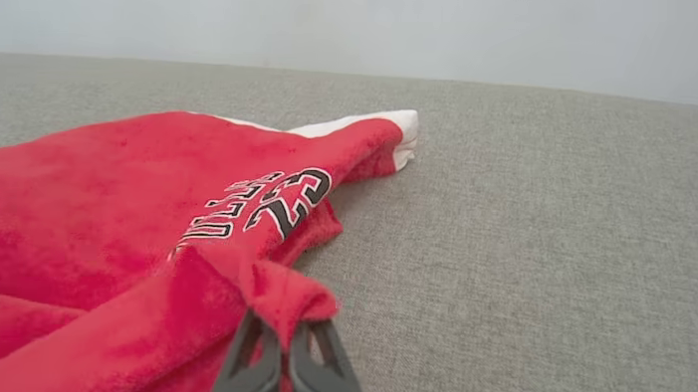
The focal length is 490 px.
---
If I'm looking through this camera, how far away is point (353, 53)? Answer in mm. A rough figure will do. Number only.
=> 559
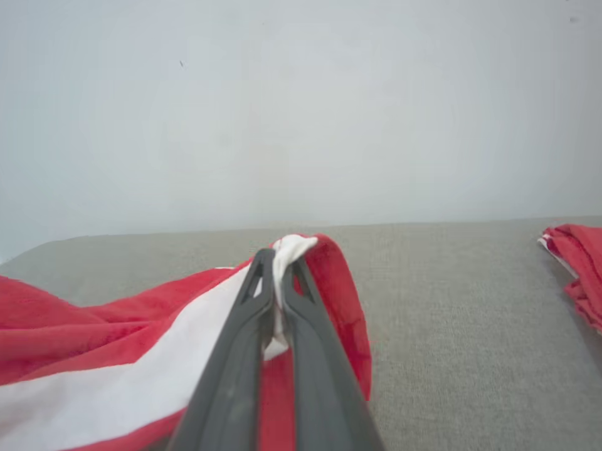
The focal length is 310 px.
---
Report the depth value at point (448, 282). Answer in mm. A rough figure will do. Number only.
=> 280
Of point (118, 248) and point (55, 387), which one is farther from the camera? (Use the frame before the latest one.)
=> point (118, 248)
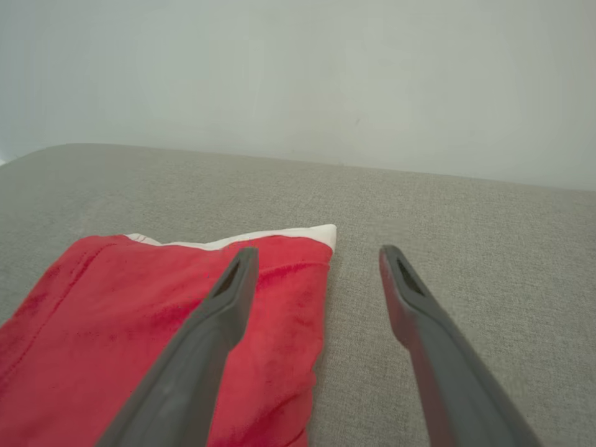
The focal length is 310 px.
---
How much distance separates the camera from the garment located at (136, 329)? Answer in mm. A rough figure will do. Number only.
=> 162
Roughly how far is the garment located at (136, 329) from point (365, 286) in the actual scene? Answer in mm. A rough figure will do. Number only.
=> 145
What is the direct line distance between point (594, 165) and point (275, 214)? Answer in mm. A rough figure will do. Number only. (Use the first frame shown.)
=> 172
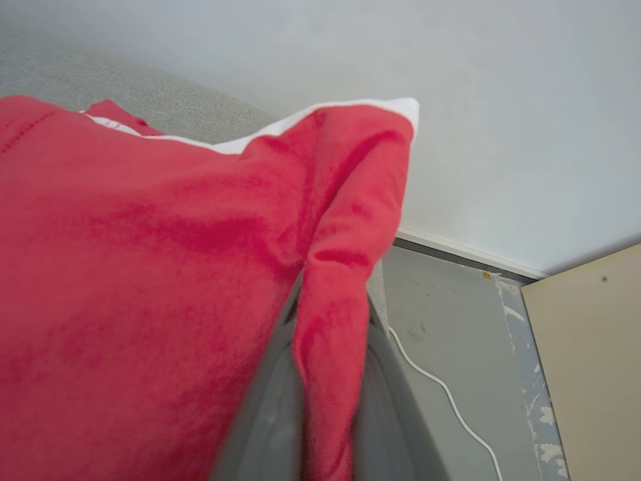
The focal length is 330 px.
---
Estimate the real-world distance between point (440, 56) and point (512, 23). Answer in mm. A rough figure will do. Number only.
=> 78
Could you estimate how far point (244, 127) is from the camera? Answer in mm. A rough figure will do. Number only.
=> 295
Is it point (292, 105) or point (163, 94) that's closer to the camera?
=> point (163, 94)
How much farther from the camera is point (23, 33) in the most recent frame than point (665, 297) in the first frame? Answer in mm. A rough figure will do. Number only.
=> 43
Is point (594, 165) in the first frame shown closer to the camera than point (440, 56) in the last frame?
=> Yep
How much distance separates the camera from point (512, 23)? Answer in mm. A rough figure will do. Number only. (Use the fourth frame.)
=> 348
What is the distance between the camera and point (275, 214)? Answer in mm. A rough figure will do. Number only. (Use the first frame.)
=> 179
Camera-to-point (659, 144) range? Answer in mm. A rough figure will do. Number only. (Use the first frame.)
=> 283
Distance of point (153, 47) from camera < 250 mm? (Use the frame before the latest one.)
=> Nope
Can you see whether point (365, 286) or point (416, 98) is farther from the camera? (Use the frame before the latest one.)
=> point (416, 98)
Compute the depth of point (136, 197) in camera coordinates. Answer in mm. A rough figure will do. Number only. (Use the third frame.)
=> 360
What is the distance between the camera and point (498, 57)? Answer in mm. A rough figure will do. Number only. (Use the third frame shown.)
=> 399
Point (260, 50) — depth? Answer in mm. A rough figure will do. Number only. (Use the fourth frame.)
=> 390
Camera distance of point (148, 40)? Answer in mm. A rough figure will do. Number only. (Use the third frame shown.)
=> 575
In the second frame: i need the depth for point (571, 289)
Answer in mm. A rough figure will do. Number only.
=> 233
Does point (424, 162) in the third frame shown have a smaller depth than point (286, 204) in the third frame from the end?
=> Yep
